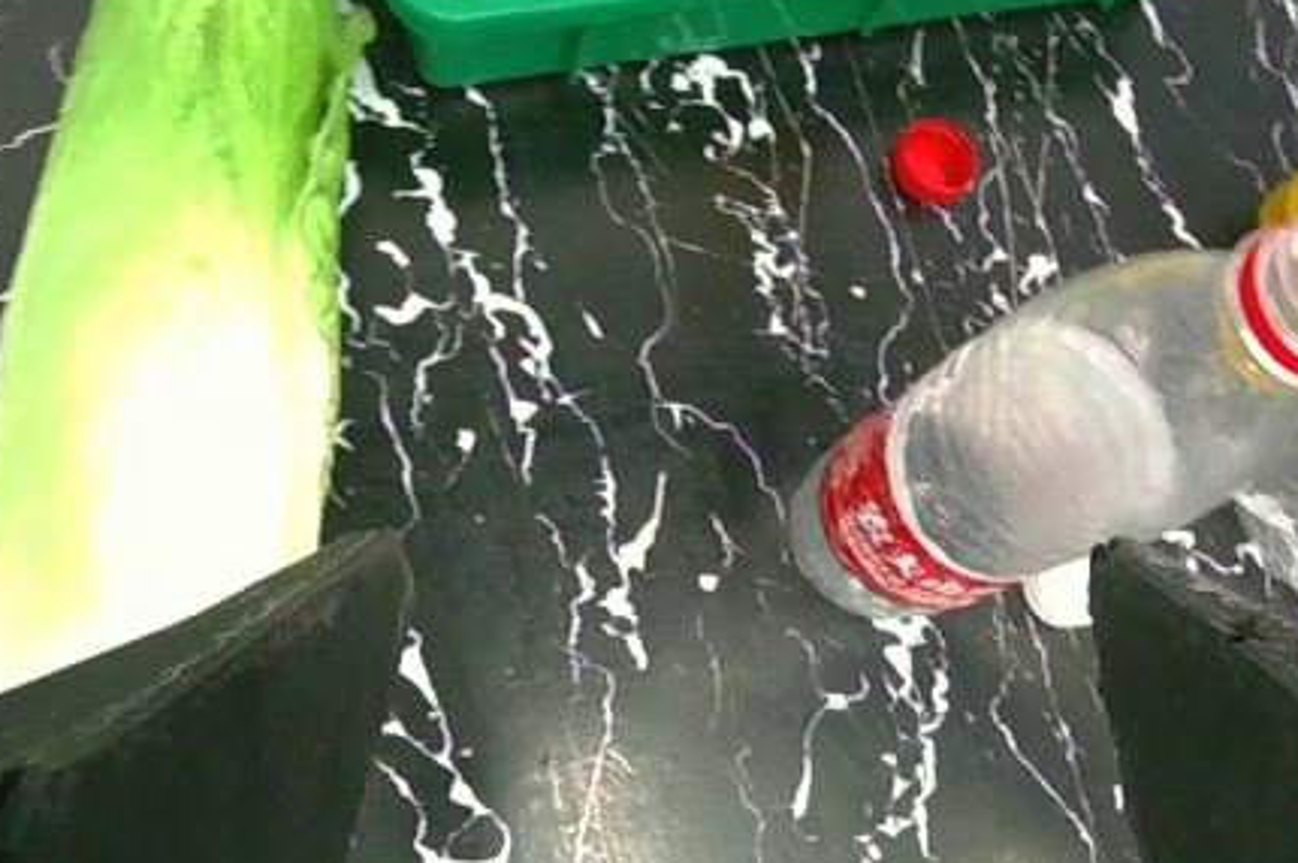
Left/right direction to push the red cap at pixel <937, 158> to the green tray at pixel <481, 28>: left.
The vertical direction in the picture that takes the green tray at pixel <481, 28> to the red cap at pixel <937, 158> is down.
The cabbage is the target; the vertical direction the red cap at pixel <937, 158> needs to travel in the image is down.
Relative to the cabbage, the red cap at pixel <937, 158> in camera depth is farther.
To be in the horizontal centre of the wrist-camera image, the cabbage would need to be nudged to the right.
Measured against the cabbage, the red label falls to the right in the image.
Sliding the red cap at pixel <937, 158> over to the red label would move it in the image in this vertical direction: down.
